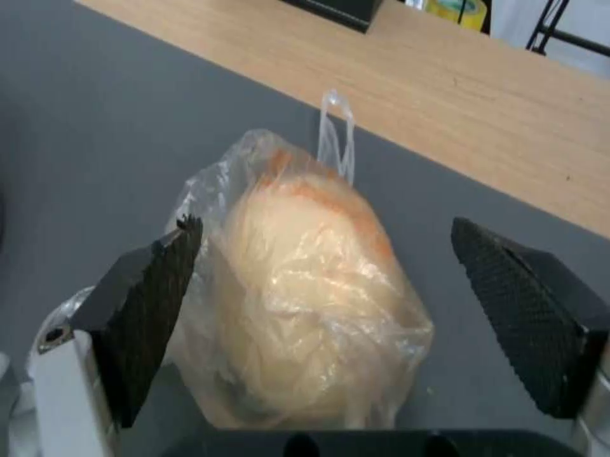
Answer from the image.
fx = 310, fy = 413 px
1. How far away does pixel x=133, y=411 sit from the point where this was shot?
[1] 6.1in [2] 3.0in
[2] 3.0in
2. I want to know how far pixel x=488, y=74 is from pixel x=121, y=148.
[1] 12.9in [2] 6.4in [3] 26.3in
[1] 12.9in
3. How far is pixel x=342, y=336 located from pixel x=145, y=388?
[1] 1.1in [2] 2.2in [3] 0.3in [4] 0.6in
[2] 2.2in
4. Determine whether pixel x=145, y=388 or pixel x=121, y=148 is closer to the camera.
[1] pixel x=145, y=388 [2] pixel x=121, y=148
[1] pixel x=145, y=388
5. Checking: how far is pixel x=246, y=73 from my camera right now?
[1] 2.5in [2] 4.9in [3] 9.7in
[3] 9.7in
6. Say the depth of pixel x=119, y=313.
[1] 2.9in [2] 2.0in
[1] 2.9in
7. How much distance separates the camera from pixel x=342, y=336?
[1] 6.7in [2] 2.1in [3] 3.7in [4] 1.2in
[3] 3.7in
